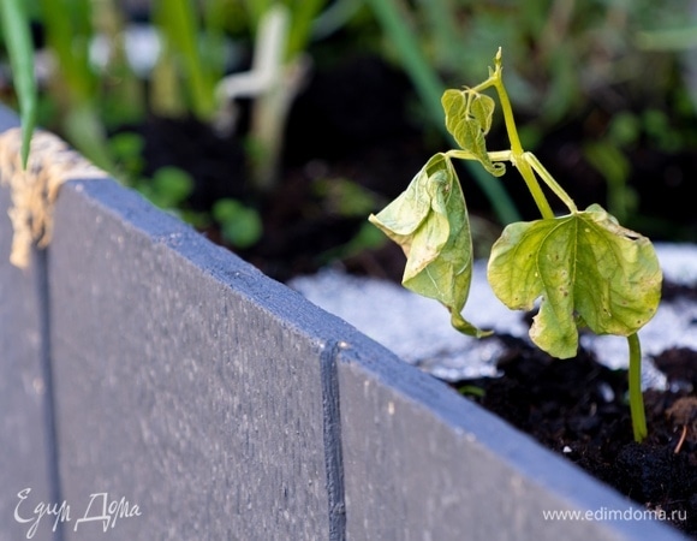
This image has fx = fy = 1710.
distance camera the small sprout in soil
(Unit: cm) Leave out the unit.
59.4
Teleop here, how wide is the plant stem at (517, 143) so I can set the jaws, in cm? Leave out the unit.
0.4
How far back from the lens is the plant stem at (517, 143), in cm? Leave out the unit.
58.4
